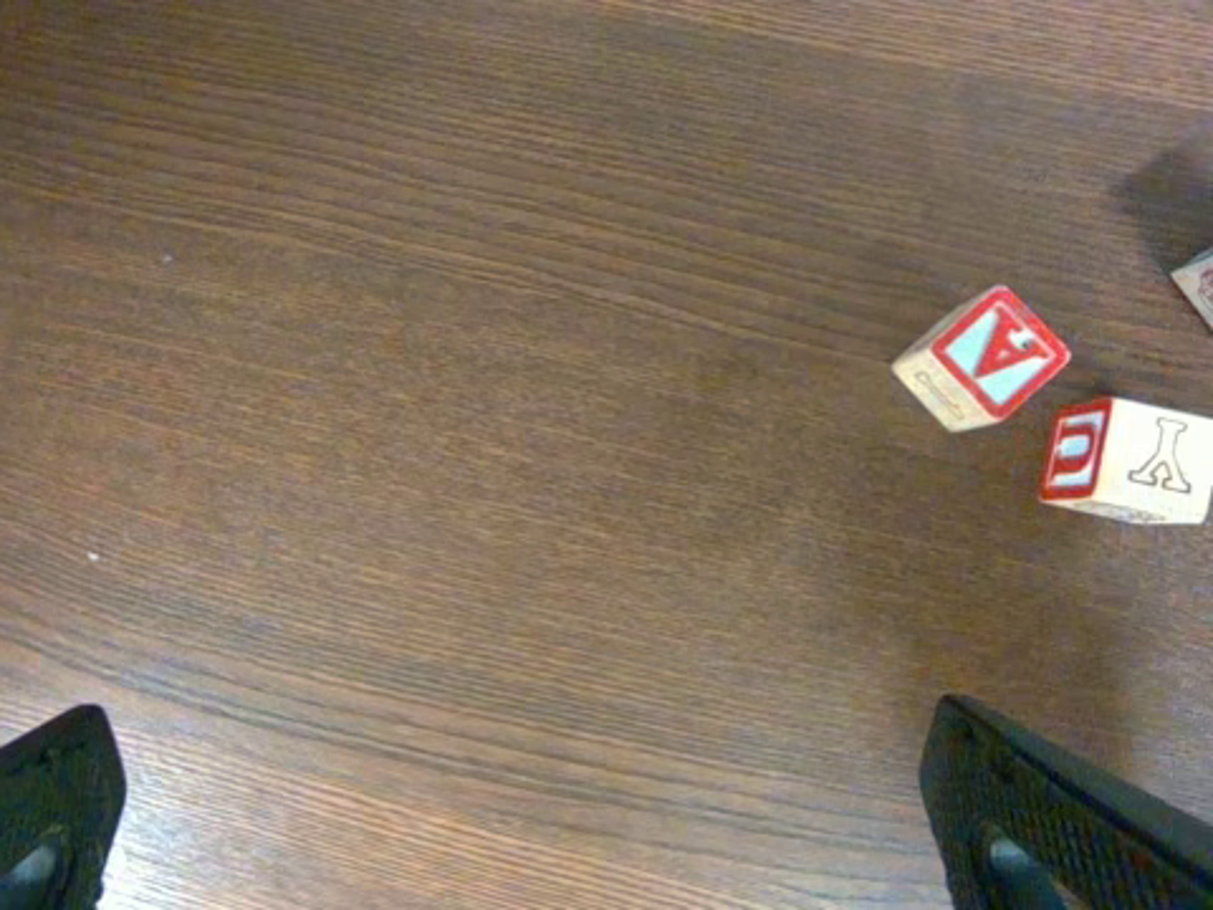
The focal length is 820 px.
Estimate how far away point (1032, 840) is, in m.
0.07
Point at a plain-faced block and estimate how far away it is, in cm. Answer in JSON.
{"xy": [1135, 453], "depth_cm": 23.1}
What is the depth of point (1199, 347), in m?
0.26
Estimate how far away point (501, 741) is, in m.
0.27
